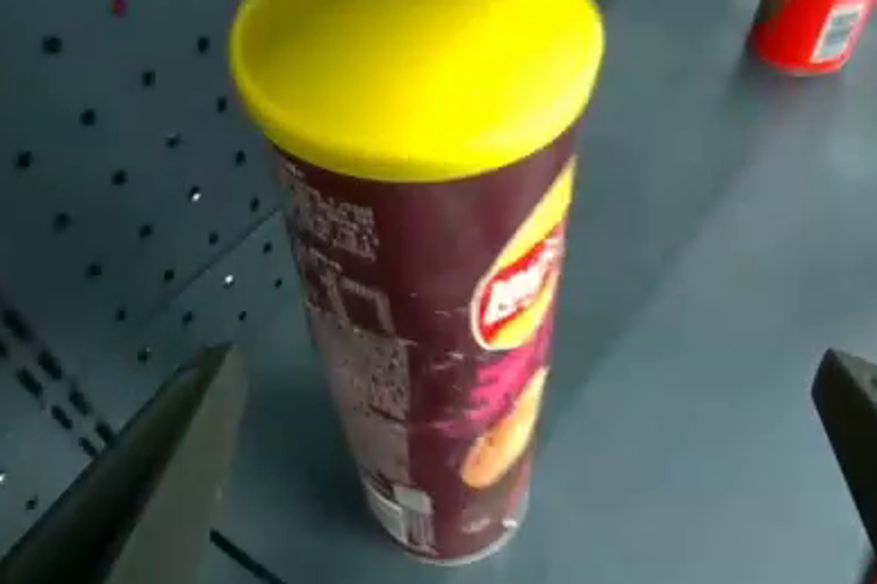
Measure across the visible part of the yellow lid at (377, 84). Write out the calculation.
True span ≈ 6.5 cm
Opposite edges: (240, 84), (591, 84)
Span in the image = 591 - 240 = 351 px
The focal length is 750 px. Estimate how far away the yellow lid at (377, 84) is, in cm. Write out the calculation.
Distance from the camera = focal length · true span / span in the image = 750 · 6.5 / 351 = 13.9 cm
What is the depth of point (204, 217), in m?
0.31
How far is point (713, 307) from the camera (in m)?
0.37
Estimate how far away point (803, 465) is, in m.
0.32
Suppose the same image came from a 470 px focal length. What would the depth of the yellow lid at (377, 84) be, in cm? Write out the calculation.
Distance from the camera = focal length · true span / span in the image = 470 · 6.5 / 351 = 8.7 cm
